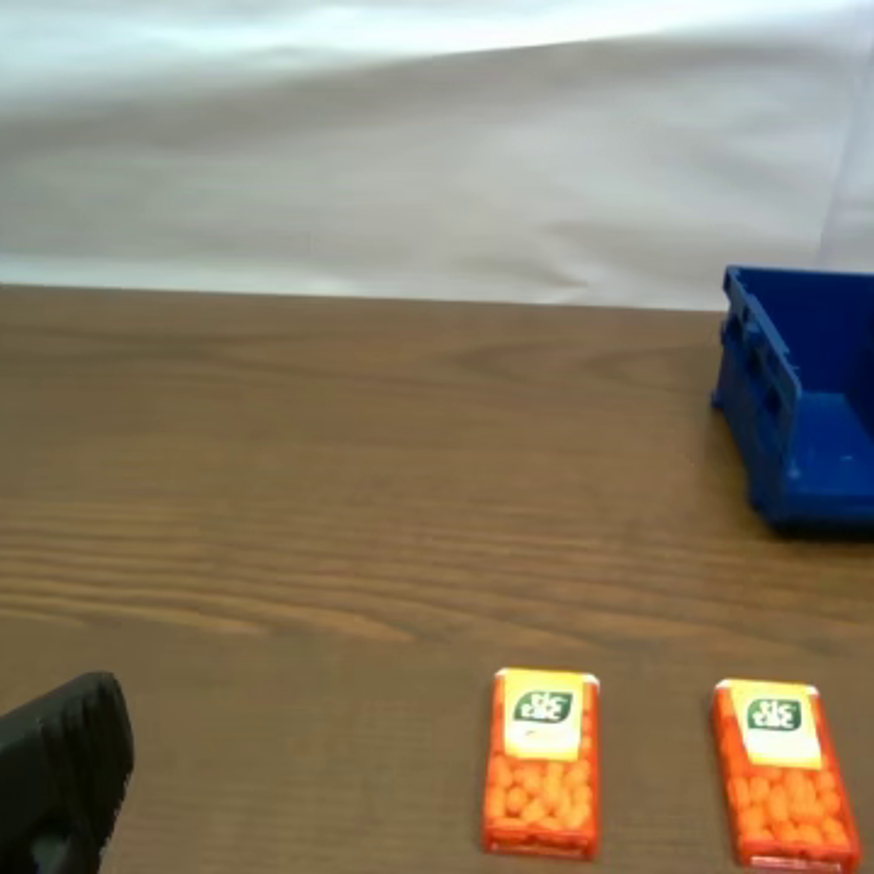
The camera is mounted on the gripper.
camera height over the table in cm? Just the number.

24.3

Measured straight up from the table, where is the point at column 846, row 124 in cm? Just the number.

14.1

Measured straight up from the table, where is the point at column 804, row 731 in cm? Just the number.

1.6

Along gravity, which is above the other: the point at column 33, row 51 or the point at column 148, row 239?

point at column 33, row 51

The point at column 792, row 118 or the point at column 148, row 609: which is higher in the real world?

point at column 792, row 118

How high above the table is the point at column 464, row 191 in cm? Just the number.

8.6

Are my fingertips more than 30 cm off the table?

Nope

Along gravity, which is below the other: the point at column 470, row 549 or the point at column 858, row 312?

point at column 470, row 549

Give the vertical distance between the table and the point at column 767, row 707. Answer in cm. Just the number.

1.7

